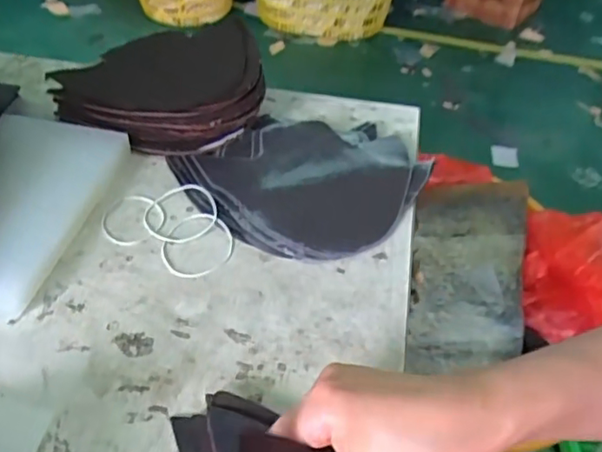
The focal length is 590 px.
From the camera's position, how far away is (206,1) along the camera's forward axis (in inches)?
93.06

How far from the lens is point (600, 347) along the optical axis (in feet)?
1.090

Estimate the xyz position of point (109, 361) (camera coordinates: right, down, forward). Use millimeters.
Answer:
(-130, 91, 399)

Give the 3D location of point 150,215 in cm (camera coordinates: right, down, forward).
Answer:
(-12.9, -0.9, 50.3)

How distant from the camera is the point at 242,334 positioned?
0.419 meters

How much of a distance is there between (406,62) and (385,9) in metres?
0.248

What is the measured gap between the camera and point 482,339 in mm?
849

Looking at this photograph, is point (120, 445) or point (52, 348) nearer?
point (120, 445)

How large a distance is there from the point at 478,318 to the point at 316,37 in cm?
179.6

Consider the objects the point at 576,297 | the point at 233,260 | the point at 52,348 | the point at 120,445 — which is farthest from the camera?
the point at 576,297

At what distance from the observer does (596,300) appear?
36.14 inches

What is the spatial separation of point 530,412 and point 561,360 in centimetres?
3.8

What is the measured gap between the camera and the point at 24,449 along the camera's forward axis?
0.355m

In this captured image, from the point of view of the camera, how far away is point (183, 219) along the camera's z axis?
500 millimetres

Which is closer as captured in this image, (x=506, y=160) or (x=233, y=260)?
(x=233, y=260)

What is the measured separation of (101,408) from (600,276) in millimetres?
809

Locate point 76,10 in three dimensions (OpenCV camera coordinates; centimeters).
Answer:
(-102.2, -98.0, 262.7)

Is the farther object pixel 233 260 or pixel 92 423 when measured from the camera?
pixel 233 260

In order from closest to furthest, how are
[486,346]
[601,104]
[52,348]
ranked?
1. [52,348]
2. [486,346]
3. [601,104]

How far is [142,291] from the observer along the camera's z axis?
1.453 ft

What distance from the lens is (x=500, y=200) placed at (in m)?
1.163

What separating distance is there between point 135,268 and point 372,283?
0.186 metres

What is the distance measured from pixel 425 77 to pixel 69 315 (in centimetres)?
213.4
